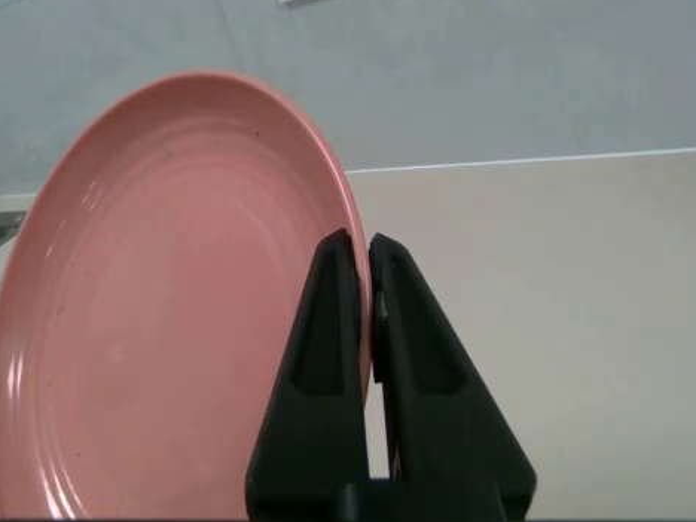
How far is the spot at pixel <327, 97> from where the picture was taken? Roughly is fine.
74 centimetres.

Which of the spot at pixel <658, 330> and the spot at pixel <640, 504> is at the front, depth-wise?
The spot at pixel <640, 504>.

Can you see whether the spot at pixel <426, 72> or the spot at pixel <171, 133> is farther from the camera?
The spot at pixel <426, 72>.

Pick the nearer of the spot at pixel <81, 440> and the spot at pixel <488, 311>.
The spot at pixel <81, 440>.

